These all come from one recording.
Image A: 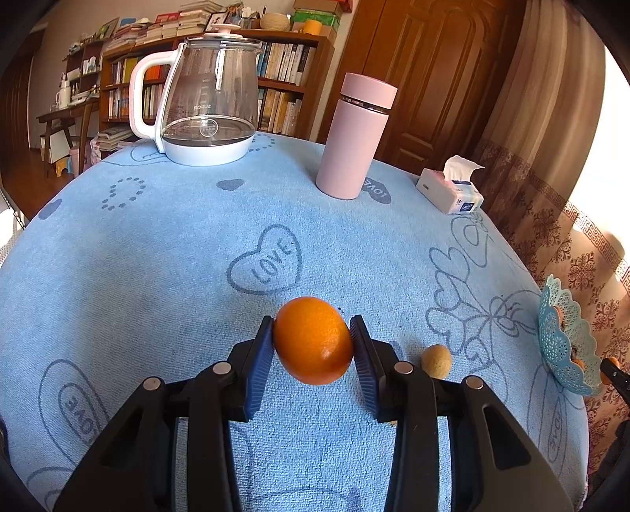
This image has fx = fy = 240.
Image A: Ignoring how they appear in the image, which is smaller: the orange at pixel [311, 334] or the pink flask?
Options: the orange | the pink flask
the orange
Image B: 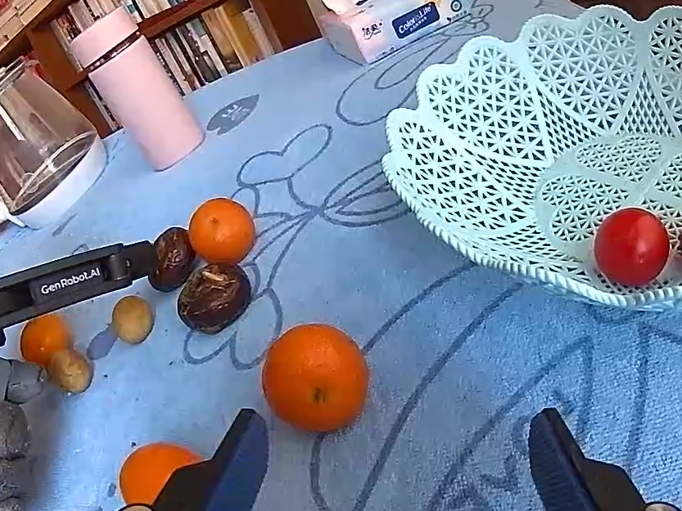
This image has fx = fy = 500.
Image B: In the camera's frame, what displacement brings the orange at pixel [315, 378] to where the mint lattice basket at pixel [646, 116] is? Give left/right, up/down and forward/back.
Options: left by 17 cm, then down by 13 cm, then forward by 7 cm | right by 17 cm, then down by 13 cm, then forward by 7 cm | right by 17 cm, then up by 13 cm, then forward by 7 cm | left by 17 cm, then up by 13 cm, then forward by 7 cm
right by 17 cm, then up by 13 cm, then forward by 7 cm
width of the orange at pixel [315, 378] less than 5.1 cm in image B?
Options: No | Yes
Yes
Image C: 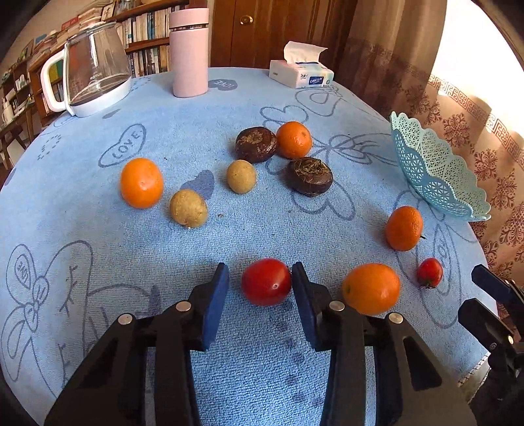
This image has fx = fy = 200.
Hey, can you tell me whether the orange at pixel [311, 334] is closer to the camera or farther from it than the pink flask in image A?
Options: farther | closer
closer
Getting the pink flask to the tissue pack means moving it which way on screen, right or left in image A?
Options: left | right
right
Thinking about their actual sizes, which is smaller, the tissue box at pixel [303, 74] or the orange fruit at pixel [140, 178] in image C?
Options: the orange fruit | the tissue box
the orange fruit
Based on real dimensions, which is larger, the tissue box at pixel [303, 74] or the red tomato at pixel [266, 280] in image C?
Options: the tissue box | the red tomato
the tissue box
